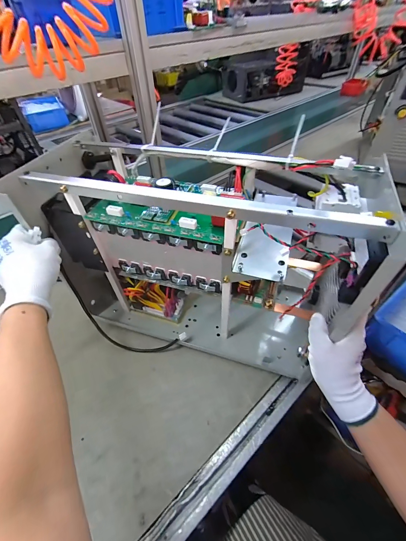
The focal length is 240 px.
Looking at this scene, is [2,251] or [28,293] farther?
[2,251]

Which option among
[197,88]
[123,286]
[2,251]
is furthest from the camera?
[197,88]

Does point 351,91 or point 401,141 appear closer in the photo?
point 401,141

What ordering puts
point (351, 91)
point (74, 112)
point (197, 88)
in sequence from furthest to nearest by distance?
point (197, 88)
point (351, 91)
point (74, 112)

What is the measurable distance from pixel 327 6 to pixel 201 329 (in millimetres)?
1507

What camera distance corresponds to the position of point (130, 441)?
14.70 inches

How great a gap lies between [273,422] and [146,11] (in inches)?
35.41

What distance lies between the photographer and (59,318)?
49.5 cm

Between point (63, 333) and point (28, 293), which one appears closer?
point (28, 293)

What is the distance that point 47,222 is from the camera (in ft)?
1.247

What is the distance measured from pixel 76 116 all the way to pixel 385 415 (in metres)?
1.999

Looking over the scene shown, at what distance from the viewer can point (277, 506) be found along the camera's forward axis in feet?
1.443

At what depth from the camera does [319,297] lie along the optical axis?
18.90 inches

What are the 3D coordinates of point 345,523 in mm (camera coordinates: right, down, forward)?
(482, 857, 782)

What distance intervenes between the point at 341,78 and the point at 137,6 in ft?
7.146

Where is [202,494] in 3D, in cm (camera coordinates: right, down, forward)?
(-0.1, 32.0, 32.9)

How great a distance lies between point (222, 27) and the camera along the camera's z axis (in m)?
0.721

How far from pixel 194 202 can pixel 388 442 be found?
1.252 feet

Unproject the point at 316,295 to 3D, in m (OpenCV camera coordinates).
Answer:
(0.224, 0.051, 0.482)

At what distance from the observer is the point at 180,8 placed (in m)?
0.630

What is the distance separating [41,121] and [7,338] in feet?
5.364

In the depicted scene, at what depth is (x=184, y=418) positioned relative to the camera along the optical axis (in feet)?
1.293

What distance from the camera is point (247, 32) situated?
78.4 centimetres
